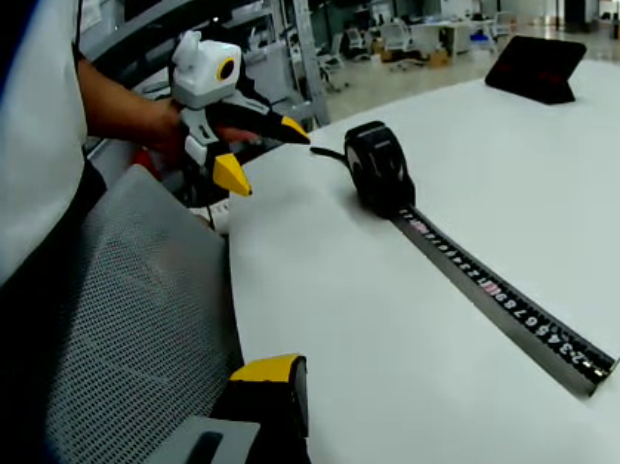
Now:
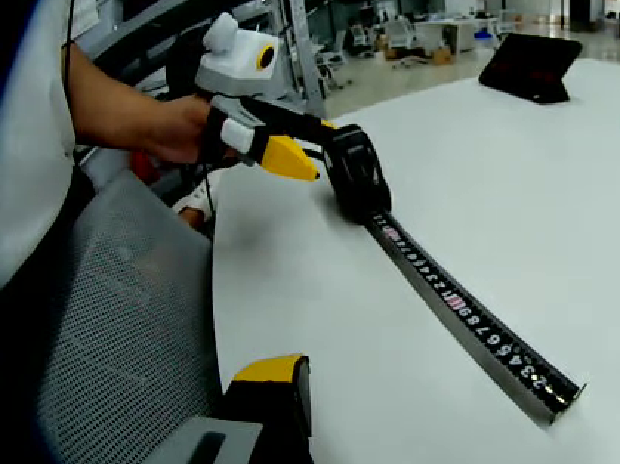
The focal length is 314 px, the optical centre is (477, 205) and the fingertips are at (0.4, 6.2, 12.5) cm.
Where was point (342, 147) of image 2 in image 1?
[369, 142]
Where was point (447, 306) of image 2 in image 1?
[484, 292]
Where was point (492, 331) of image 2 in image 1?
[529, 314]
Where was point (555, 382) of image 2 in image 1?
[592, 357]
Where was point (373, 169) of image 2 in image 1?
[400, 164]
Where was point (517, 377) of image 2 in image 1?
[557, 354]
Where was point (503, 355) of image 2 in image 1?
[542, 334]
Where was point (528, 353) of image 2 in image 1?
[565, 332]
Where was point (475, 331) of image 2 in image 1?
[513, 314]
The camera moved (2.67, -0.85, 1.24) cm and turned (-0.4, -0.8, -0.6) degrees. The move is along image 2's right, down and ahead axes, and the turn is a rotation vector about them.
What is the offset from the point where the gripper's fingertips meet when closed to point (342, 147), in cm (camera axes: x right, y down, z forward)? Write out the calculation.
Match in image 1: (369, 142)
Lens distortion: too large to triangulate
Depth ≈ 27.4 cm
Right of the camera ≈ -12.8 cm
Down from the camera ≈ -5.5 cm
Offset = (right, down, depth) - fingertips = (-12.8, -5.5, 27.4) - (0.4, 6.2, 12.5) = (-13.2, -11.7, 14.9) cm
Between the fingers? no
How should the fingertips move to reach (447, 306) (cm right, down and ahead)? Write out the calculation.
Match in image 1: (484, 292)
Lens distortion: small
With the camera's turn undone = (484, 292) rotated by (0.4, 0.8, 0.6) degrees = (487, 290)
Disparity in x = 487 - 447 = 40 px
Pixels from centre = 487 - 477 = 10 px
Depth = (focal length * move right - pixels from centre * move ahead) / disparity = (314 * 2.67 - 10 * 1.24) / 40 = (838.38 - 12.4) / 40 = 825.98 / 40 = 20.6 cm
Right of the camera ≈ -2.1 cm
Down from the camera ≈ 6.9 cm
Offset = (right, down, depth) - fingertips = (-2.1, 6.9, 20.6) - (0.4, 6.2, 12.5) = (-2.5, 0.7, 8.1) cm
Between the fingers? no
